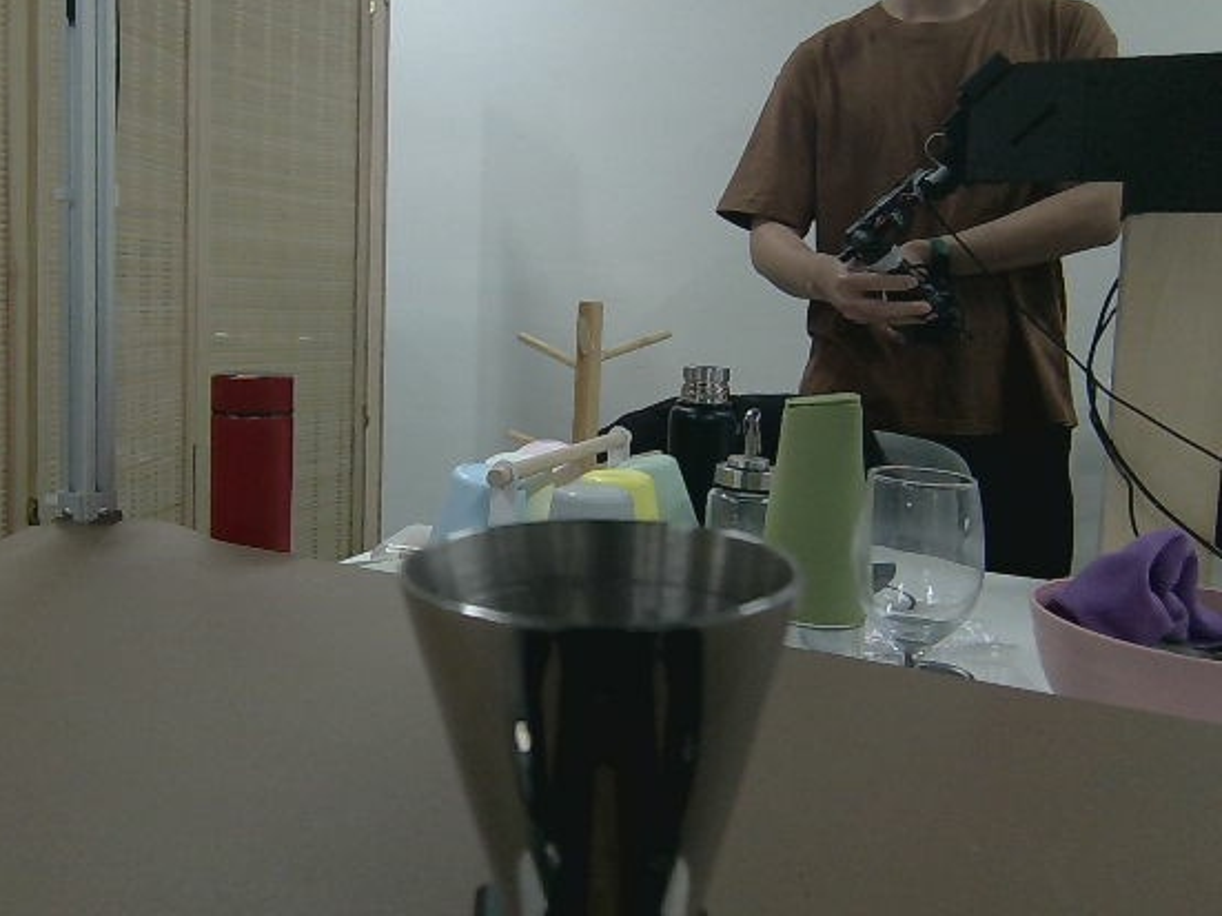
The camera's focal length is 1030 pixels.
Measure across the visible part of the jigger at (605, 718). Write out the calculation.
Actual span ≈ 5.1 cm
Opposite edges: (444, 718), (757, 718)
Apparent span = 757 − 444 = 313 px
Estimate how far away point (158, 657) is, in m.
0.528
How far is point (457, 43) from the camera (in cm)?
275.3
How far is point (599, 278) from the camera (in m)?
2.634
